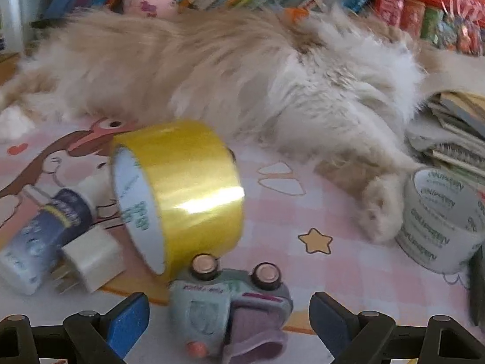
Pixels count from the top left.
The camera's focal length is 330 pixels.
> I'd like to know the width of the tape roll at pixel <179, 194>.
Around 66 millimeters across.
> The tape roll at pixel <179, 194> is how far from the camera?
Roughly 140 millimeters.
